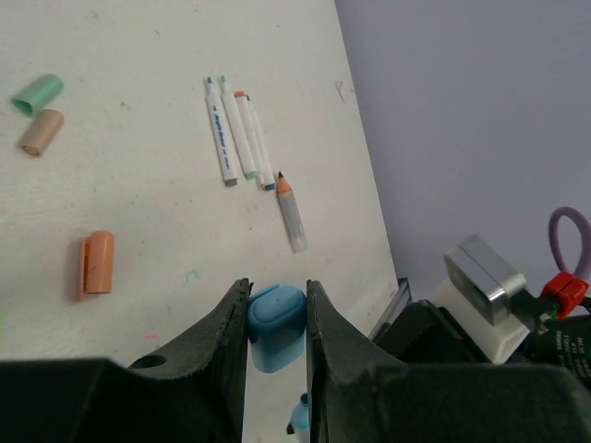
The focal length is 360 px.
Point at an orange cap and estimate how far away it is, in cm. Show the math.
Position in the image: (99, 245)
Opposite edges: (95, 292), (98, 231)
Span in the image = √((98 - 95)² + (292 - 231)²) = 61 px
Real span ≈ 3.9 cm
Distance from the camera = focal length · real span / span in the image = 360 · 3.9 / 61 = 23.0 cm
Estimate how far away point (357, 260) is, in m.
0.633
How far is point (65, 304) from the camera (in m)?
0.220
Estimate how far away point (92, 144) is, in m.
0.251
